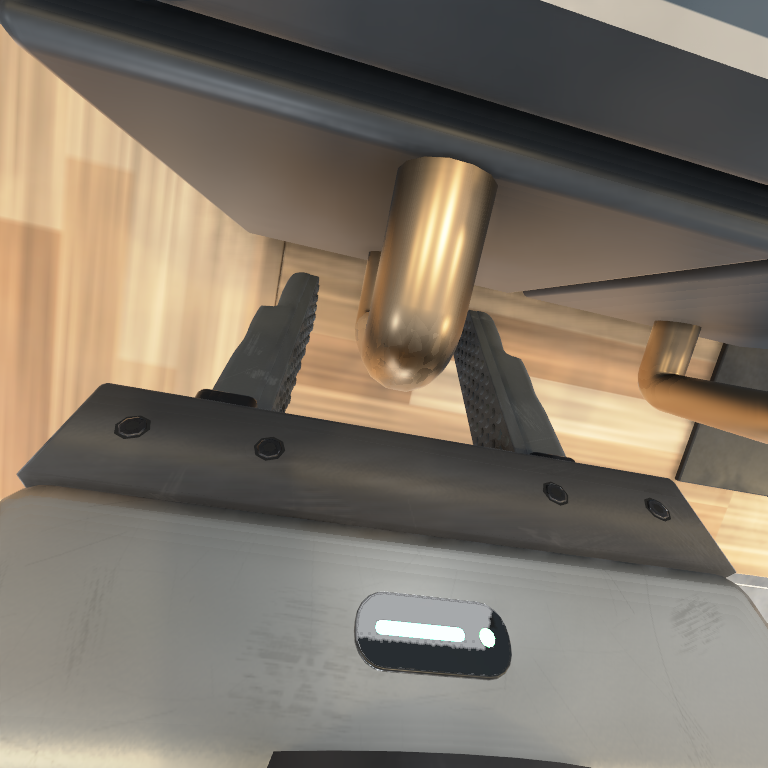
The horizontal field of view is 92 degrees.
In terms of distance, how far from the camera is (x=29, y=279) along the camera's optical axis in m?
0.244

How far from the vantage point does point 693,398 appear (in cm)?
19.8

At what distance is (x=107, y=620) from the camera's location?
0.038m

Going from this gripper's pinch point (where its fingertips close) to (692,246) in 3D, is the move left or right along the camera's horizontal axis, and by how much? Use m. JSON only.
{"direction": "right", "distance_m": 0.078}

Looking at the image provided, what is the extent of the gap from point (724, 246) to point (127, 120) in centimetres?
15.2

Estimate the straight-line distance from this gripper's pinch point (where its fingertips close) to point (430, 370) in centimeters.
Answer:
6.4

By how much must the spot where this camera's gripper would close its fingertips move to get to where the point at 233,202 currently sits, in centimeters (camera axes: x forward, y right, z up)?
(0.5, -6.6, 4.8)

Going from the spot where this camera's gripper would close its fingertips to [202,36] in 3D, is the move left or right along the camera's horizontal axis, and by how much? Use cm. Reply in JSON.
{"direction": "left", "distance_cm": 3.6}

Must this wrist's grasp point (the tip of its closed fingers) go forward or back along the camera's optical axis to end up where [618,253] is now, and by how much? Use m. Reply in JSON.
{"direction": "back", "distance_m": 0.035}

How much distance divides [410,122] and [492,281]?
0.153 meters

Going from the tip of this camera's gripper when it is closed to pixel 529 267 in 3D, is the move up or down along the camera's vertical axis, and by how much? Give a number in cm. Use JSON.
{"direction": "up", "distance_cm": 2.2}

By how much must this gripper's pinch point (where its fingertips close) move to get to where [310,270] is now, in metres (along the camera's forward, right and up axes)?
(0.110, -0.054, 0.052)

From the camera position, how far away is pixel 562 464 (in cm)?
7.2

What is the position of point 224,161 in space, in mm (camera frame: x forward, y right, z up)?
(107, -46, 64)

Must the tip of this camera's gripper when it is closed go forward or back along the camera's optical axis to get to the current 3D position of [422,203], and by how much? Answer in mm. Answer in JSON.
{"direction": "back", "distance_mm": 71}

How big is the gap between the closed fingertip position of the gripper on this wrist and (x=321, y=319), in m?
0.127

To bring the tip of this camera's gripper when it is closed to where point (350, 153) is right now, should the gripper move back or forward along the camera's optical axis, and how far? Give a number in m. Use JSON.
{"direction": "back", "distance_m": 0.066}

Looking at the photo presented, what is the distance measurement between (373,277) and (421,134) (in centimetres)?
12.4

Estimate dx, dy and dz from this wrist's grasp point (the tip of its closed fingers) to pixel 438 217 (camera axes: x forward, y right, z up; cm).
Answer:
(-7.2, 0.9, 0.7)

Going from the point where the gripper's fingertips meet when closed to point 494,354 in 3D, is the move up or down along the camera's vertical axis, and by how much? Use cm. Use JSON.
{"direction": "down", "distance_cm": 1.8}
